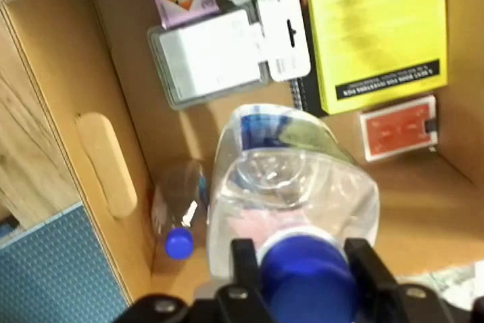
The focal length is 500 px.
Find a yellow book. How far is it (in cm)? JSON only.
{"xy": [378, 31], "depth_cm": 55.2}
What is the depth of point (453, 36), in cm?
53.8
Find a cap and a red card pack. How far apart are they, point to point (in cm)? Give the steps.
Cap: pixel (308, 292), depth ≈ 15.2 cm
Red card pack: pixel (397, 127), depth ≈ 63.4 cm
Difference in the image plane ≈ 25.4 cm
Depth difference = 63.4 - 15.2 = 48.2 cm
Distance = sqrt(difference in the image plane^2 + depth difference^2) = sqrt(25.4^2 + 48.2^2) = 54.5 cm
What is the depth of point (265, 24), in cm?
55.5
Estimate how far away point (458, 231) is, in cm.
49.6
